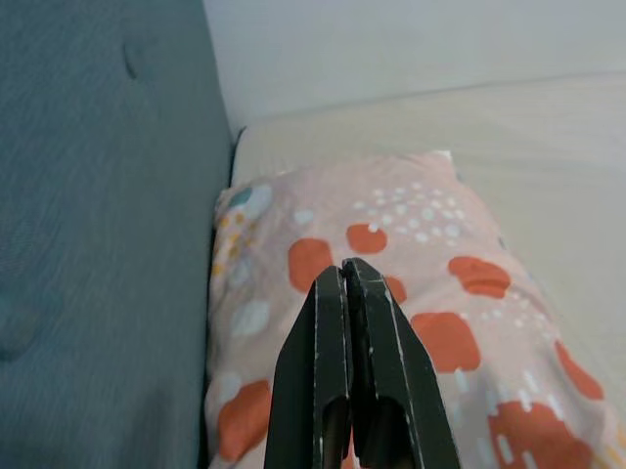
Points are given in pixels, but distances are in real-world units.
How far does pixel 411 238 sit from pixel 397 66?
21.15 inches

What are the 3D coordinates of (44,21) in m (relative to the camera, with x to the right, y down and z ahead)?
(-0.122, -0.095, 0.178)

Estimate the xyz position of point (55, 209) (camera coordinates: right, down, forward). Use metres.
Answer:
(-0.112, -0.011, 0.170)

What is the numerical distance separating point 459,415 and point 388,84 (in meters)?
0.714

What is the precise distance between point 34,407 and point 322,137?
2.309 feet

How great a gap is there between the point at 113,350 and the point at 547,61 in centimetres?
97.8

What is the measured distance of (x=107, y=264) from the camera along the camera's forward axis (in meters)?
0.210

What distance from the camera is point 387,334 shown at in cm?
7.5

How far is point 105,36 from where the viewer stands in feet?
0.785

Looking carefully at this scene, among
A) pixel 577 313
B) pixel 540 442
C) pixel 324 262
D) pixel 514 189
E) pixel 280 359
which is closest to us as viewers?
pixel 280 359

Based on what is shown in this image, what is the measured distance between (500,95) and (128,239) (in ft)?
2.733

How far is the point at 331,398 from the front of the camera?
6.4cm

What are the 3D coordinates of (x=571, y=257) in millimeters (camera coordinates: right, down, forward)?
(328, 30, 518)

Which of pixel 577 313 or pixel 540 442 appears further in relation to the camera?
pixel 577 313

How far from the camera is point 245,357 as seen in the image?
13.48 inches

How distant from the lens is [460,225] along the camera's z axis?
0.434 meters

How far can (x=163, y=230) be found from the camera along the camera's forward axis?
1.007 feet

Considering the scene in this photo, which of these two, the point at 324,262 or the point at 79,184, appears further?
the point at 324,262

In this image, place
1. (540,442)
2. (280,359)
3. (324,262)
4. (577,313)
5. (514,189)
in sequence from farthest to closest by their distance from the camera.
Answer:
1. (514,189)
2. (577,313)
3. (324,262)
4. (540,442)
5. (280,359)

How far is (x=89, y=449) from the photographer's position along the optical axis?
0.571 ft

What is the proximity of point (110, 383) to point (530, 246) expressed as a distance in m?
0.514

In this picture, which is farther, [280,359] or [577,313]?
[577,313]

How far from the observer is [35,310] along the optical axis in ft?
0.491
